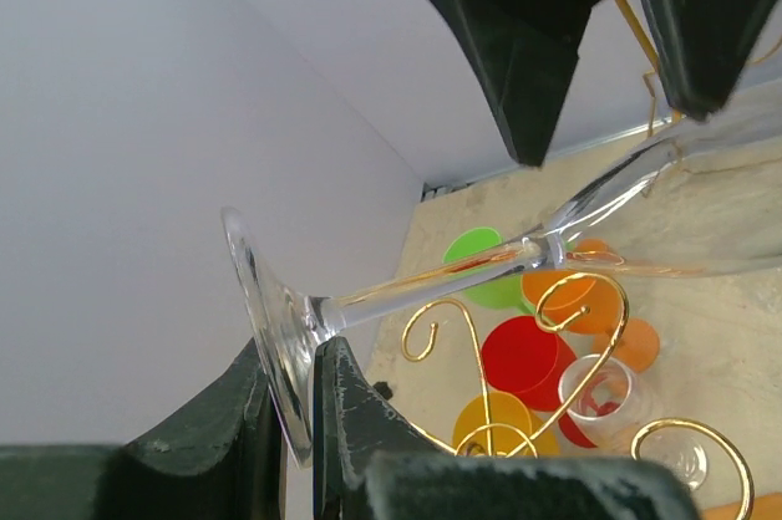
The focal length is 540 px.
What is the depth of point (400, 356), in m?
0.87
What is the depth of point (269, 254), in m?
0.81
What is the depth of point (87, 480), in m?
0.04
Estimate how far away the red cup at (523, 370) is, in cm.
54.8
